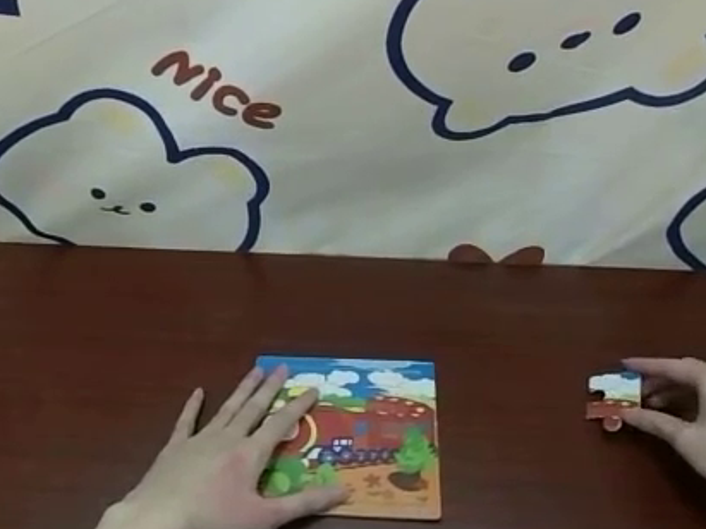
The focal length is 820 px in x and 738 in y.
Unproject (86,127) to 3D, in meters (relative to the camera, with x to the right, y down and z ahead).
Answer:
(-0.216, -0.124, 0.646)

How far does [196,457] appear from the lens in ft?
1.86

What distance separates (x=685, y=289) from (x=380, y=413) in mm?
319

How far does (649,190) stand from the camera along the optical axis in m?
0.71

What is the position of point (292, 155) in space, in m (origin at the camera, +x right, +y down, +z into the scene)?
(-0.050, -0.101, 0.675)

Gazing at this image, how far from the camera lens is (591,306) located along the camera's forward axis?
29.67 inches

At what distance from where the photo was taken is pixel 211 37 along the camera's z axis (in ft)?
1.90

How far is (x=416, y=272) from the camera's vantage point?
2.569ft

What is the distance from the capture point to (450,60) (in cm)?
59.6

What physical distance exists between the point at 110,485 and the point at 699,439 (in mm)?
408

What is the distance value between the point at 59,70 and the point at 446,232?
0.37 m

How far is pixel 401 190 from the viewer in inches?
28.51

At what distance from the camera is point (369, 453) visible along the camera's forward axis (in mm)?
626

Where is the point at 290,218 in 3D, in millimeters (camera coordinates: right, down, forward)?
(-57, -46, 744)

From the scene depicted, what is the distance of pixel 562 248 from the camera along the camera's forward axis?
0.76 meters
